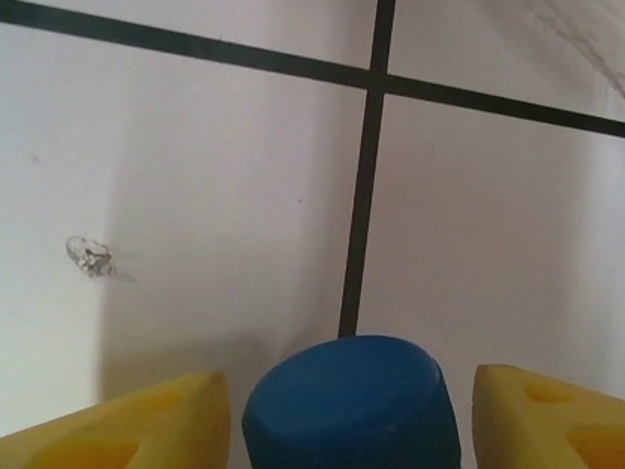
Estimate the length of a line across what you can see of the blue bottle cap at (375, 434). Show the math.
Physical size ~ 2.9 cm
Opposite edges: (243, 434), (457, 434)
Apparent size = 457 - 243 = 214 px
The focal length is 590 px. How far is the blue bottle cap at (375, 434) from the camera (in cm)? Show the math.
Depth = focal length * physical size / apparent size = 590 * 2.9 / 214 = 8.0 cm
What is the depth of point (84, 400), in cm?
9.8
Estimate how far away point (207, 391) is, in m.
0.08
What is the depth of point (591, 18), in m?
0.14
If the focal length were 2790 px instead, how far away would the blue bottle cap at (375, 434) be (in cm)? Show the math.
Depth = focal length * physical size / apparent size = 2790 * 2.9 / 214 = 37.8 cm
